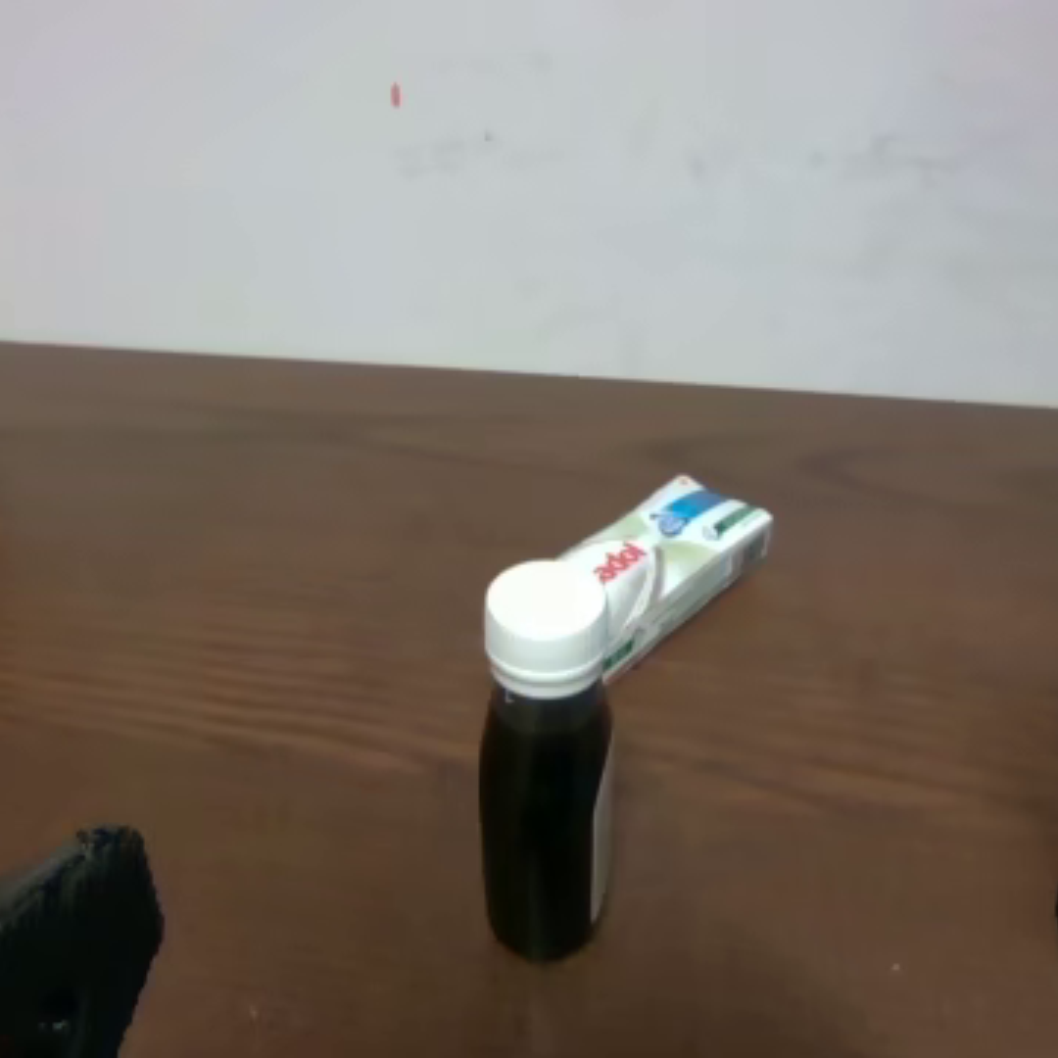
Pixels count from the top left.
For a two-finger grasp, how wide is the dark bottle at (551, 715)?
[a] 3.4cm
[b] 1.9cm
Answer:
a
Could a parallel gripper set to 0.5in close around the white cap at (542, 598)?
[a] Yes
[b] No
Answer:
b
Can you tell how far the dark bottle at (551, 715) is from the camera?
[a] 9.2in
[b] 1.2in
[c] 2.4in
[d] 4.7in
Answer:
a
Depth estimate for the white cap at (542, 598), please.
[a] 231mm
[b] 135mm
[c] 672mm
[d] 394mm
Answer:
a
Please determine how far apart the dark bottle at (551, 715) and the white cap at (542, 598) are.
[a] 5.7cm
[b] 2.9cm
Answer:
b
